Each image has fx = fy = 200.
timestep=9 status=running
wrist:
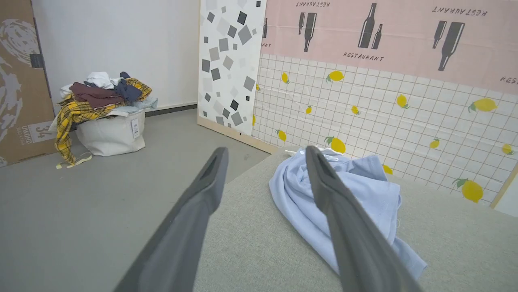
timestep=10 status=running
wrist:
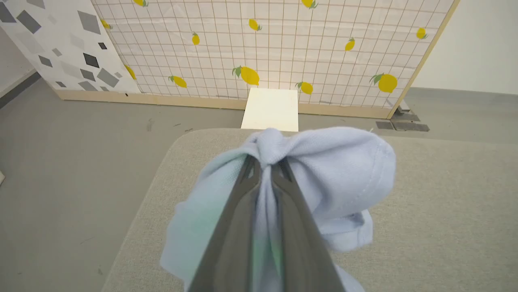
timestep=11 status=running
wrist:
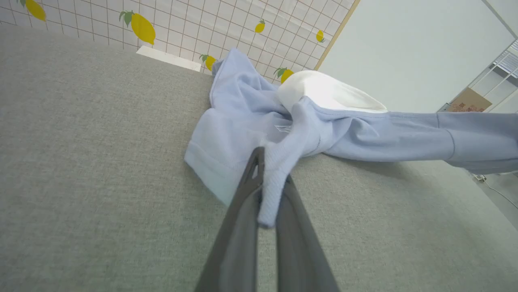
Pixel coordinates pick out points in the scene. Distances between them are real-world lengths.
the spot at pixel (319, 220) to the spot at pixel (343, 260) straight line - 3.8 cm
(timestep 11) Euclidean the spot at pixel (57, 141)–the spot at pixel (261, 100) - 20.6 cm
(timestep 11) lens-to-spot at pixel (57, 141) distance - 14.4 cm
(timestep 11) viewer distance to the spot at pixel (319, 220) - 18.8 cm
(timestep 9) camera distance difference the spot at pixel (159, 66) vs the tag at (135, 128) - 50.8 cm
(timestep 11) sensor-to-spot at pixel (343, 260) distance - 16.9 cm
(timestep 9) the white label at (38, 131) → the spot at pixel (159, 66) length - 93.5 cm
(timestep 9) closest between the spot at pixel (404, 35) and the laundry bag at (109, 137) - The spot at pixel (404, 35)
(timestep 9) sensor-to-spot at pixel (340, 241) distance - 6.4 cm
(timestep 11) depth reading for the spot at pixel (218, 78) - 27.2 cm
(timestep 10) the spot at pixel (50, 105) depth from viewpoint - 111.4 cm
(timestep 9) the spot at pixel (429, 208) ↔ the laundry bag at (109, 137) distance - 138.7 cm
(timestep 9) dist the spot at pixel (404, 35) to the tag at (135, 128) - 142.5 cm
